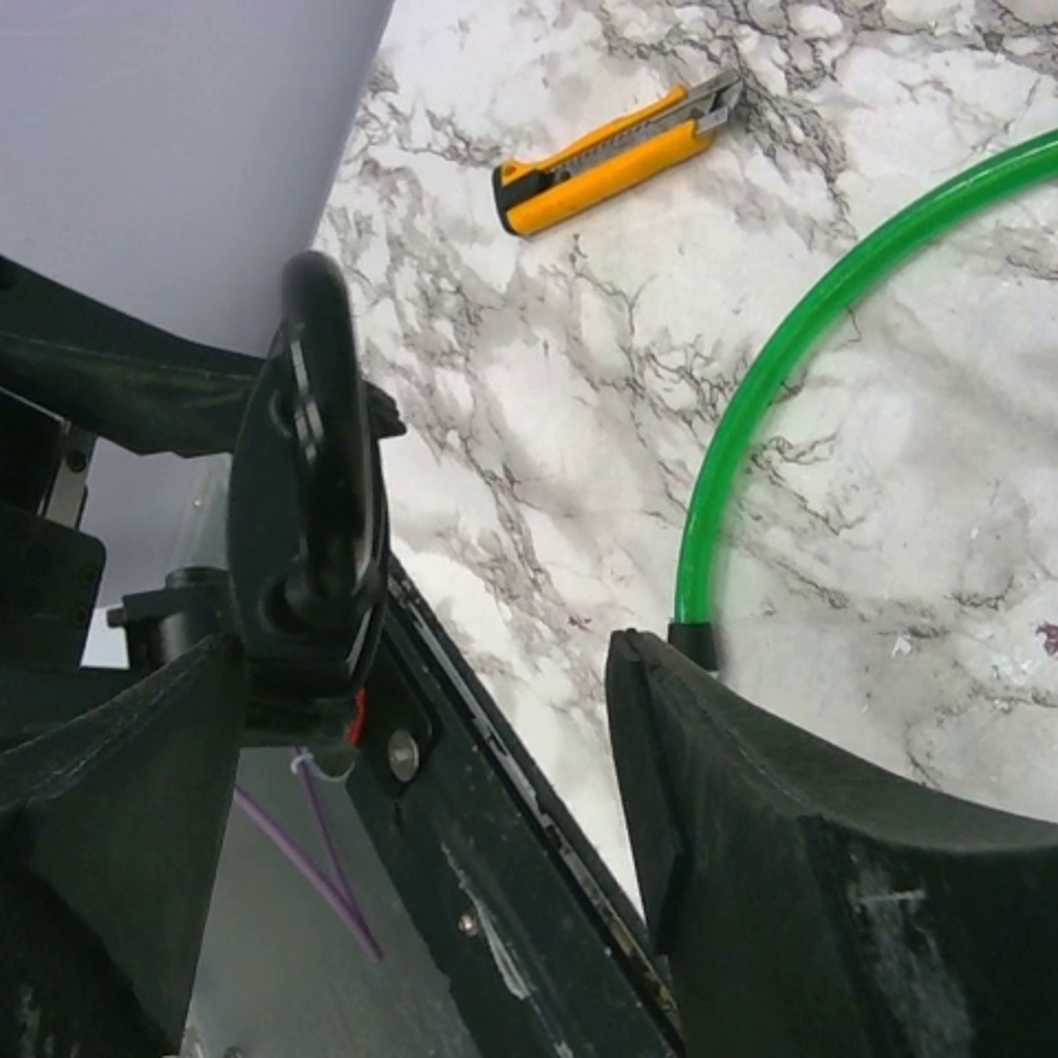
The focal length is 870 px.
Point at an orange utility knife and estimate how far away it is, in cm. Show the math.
Pixel: (631, 148)
Edge pixels: (609, 124), (634, 183)
Apparent size = sqrt((634 - 609)**2 + (183 - 124)**2) = 64 px
Real size ~ 3.0 cm
Depth = focal length * real size / apparent size = 870 * 3.0 / 64 = 40.8 cm
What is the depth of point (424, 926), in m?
0.51
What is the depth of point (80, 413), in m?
0.19
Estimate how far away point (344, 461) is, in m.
0.10
